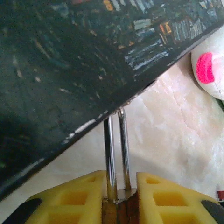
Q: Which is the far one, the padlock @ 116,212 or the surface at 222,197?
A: The surface at 222,197.
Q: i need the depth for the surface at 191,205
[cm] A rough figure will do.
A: 6 centimetres.
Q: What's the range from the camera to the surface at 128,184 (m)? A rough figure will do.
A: 0.08 metres.
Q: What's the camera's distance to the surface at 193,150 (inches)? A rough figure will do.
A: 9 inches.
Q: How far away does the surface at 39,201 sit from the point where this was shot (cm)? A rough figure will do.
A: 6 centimetres.
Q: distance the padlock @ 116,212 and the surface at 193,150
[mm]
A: 199 millimetres.
